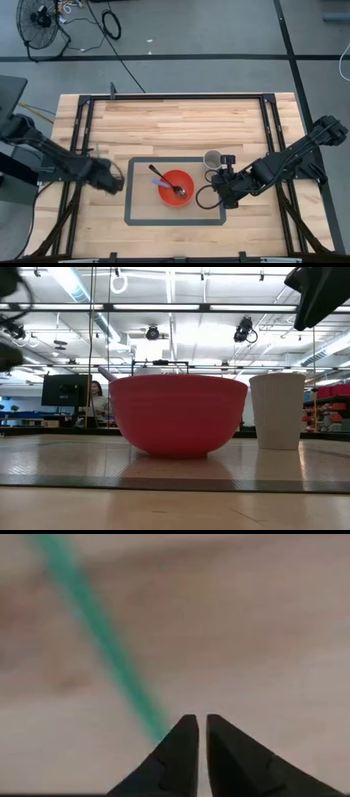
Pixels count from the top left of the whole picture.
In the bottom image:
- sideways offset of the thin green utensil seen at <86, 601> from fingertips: left by 4.2 cm
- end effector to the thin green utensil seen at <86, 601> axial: 2.2 cm
